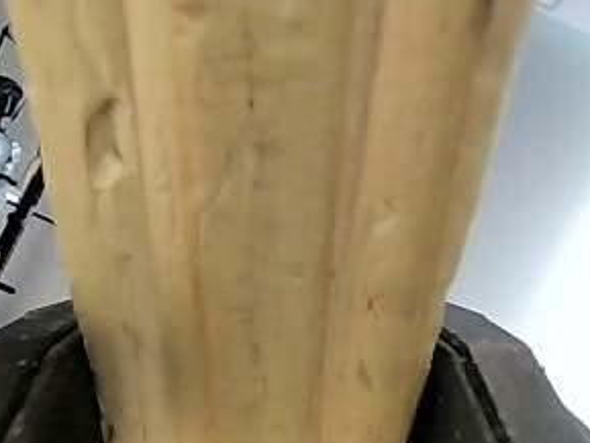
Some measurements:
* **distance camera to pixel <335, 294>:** 0.064 meters
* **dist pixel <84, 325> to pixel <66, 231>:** 0.013 meters
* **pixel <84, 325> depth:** 0.071 meters
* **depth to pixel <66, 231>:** 0.063 meters
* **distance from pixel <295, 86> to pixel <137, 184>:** 0.018 meters
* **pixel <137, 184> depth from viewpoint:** 0.059 meters
